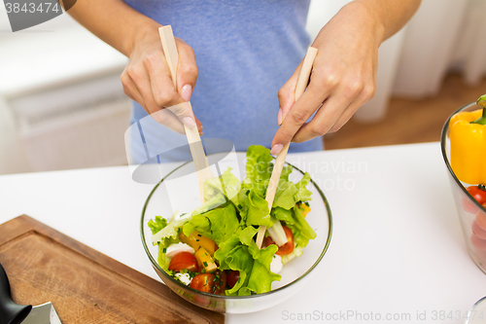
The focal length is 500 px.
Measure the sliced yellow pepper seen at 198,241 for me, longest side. About 0.048m, I think.
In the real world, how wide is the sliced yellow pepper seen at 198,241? Just about 0.020m.
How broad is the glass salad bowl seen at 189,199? I'd say 0.230m.
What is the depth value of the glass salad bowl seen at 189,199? It's 0.662m away.
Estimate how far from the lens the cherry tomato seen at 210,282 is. About 0.584m from the camera.
